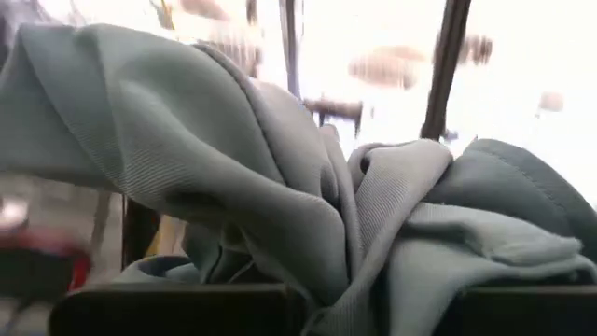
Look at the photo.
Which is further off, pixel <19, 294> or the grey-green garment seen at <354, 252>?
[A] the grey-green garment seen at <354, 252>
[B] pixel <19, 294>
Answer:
B
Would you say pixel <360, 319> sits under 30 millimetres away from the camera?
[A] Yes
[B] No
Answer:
B
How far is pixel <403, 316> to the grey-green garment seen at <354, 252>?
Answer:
22 millimetres
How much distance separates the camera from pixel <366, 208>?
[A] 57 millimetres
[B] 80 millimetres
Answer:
B
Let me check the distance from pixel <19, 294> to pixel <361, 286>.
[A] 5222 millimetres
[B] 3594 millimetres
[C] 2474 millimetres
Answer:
C
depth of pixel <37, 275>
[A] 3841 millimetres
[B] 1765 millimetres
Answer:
B
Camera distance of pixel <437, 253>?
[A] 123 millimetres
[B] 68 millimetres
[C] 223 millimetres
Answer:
B
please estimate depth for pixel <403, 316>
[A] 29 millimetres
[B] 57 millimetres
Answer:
B
